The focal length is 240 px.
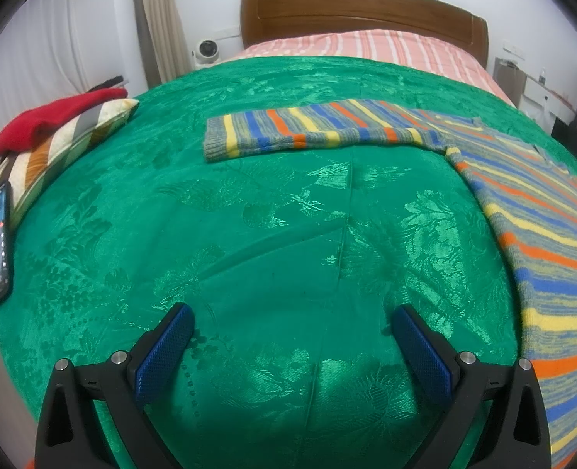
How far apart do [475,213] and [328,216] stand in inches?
3.99

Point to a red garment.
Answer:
(51,122)

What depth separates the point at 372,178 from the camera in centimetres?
14.7

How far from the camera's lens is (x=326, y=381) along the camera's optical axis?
0.232 ft

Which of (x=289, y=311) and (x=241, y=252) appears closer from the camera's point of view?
(x=289, y=311)

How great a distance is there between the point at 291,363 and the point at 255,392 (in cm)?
1.7

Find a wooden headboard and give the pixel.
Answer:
[364,26]

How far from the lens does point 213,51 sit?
142.6cm

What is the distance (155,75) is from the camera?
1437 mm

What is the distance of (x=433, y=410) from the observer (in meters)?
0.06

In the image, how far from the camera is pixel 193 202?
13.7 centimetres

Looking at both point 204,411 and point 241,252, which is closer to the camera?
point 204,411

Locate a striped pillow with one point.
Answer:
(62,145)

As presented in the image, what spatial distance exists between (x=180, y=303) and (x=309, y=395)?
6.0 cm

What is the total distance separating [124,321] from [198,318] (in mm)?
38

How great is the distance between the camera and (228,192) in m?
0.14

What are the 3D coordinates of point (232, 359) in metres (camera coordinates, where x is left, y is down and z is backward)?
(0.021, 0.046, -0.077)

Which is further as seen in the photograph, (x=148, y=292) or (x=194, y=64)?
(x=194, y=64)

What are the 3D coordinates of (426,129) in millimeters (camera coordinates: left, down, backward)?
(-135, -103, -189)

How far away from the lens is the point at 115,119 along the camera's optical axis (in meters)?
0.29
